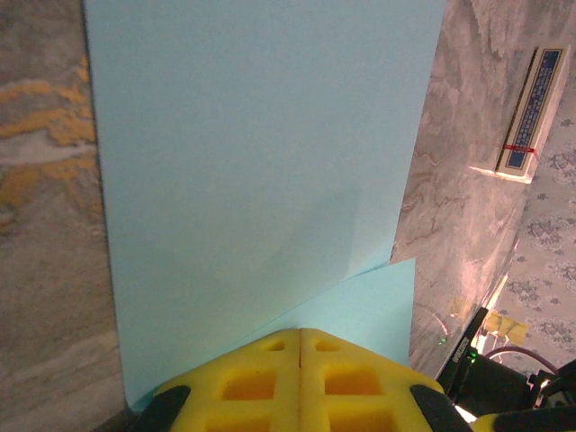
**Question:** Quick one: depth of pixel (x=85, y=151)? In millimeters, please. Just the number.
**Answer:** 43

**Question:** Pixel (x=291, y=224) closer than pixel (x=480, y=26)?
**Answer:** Yes.

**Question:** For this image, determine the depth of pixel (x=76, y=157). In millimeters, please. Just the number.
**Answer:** 43

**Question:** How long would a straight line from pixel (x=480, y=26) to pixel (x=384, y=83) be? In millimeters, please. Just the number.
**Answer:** 79

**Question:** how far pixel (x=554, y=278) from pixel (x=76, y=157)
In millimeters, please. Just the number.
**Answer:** 723

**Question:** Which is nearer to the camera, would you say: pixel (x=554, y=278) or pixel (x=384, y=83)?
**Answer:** pixel (x=384, y=83)

